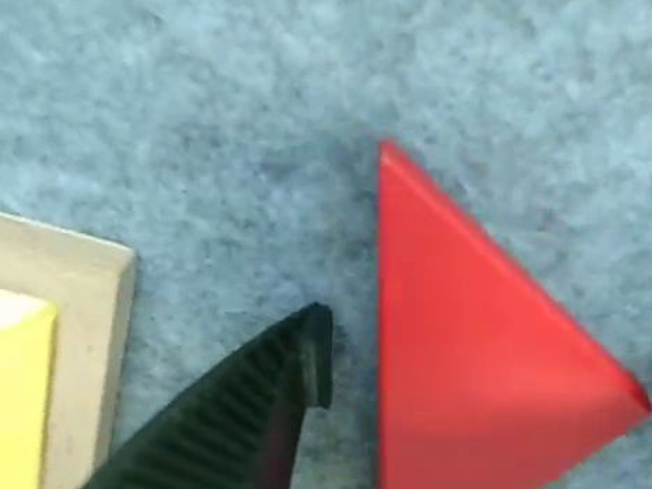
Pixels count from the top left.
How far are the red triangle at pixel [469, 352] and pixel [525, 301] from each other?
0.5 inches
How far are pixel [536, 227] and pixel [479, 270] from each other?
0.6 inches
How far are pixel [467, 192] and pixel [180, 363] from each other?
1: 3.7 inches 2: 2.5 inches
2
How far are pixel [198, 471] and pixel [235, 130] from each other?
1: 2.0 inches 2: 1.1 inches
1
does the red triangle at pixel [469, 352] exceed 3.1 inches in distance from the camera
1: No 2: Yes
2
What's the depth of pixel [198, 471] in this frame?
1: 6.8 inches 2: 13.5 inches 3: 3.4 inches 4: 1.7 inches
3
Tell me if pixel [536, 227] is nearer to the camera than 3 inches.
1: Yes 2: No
2
